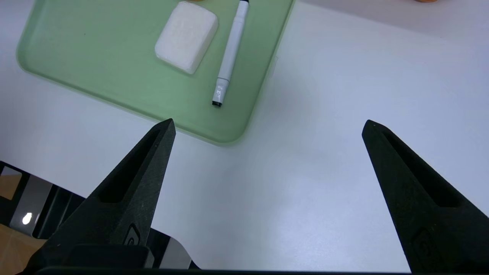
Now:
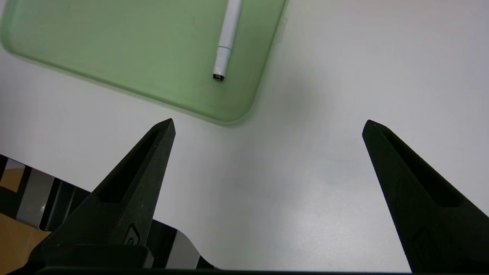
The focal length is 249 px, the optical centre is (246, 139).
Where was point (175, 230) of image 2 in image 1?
[169, 238]
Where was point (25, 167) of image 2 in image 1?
[22, 174]
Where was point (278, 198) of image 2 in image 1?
[265, 211]
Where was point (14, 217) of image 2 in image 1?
[8, 225]
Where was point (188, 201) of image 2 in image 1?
[184, 212]
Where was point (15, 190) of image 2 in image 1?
[10, 197]
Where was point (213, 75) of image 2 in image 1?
[212, 102]
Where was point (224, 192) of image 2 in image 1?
[217, 205]
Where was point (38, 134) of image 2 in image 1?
[45, 146]
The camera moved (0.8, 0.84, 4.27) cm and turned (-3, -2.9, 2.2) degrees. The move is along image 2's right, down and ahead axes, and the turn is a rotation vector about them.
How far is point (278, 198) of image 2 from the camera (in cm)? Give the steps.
Match in image 1: (265, 211)
Lens distortion: small
Without the rotation = (265, 211) rotated by (3, 2.9, -2.2) degrees = (280, 196)
Parallax in x = 280 - 278 = 2 px, too small to triangulate
Depth by eye ≈ 28.6 cm
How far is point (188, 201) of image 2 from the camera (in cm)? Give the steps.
Match in image 1: (184, 212)
Lens distortion: small
Without the rotation = (184, 212) rotated by (3, 2.9, -2.2) degrees = (201, 199)
Parallax in x = 201 - 188 = 13 px
Pixels from centre = 201 - 246 = -45 px
Depth = (focal length · move right - pixels from centre · move ahead) / parallax = (249 · 0.8 - (-45) · 4.27) / 13 = (199.2 - (-192.15)) / 13 = 391.35 / 13 = 30.1 cm
